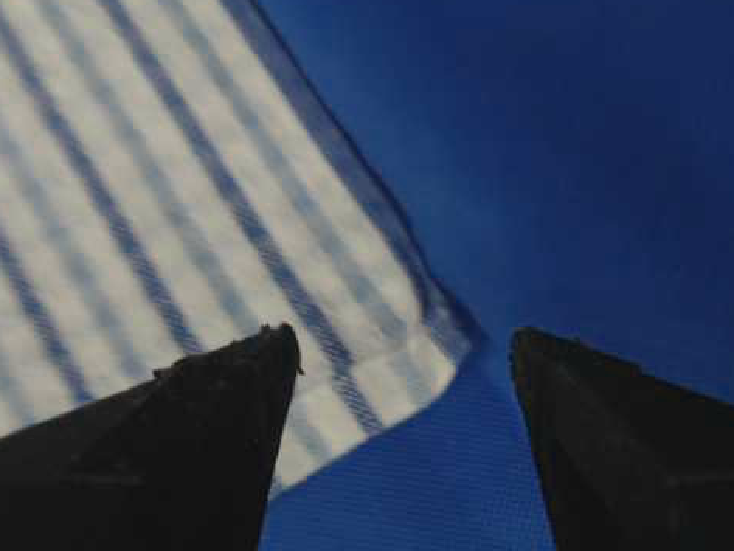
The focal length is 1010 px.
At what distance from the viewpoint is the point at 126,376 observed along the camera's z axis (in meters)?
0.241

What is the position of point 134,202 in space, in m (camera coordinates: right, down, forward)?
(-0.058, -0.018, 0.253)

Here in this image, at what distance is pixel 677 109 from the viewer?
251 millimetres

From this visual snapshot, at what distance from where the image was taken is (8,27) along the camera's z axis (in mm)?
269

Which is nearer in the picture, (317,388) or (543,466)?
(543,466)

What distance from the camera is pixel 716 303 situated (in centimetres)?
23.6

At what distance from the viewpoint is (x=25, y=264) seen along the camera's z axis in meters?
0.250

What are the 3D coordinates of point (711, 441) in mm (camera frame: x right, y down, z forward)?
(33, 16, 97)

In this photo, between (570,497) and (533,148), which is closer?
(570,497)

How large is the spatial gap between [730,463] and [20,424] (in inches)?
7.43

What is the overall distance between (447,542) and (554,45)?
12.7 centimetres

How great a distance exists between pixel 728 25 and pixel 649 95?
0.095 feet

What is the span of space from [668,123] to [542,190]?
0.119 feet

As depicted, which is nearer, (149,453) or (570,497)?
(149,453)

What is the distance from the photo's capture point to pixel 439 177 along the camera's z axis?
0.819 ft

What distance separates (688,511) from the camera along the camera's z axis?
0.284ft

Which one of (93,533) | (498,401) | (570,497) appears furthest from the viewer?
(498,401)

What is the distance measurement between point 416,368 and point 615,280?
5.2 cm

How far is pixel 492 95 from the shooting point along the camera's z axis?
0.255 meters

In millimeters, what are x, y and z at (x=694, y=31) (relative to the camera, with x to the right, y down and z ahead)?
(83, -62, 257)

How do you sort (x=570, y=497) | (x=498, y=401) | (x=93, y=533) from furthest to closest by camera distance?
(x=498, y=401) → (x=570, y=497) → (x=93, y=533)

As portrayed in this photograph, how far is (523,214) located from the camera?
246 mm

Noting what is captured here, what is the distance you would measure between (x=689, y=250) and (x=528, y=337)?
10.7 cm
